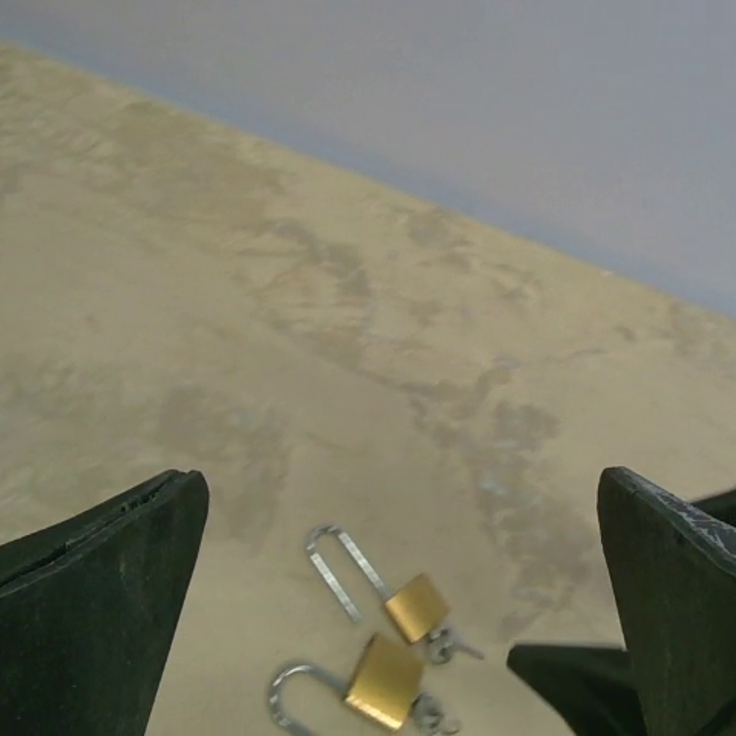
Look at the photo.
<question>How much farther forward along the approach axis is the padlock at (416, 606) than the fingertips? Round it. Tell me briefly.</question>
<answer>Roughly 0.07 meters.</answer>
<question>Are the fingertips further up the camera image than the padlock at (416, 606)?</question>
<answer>Yes.</answer>
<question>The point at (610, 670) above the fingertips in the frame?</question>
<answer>No.</answer>
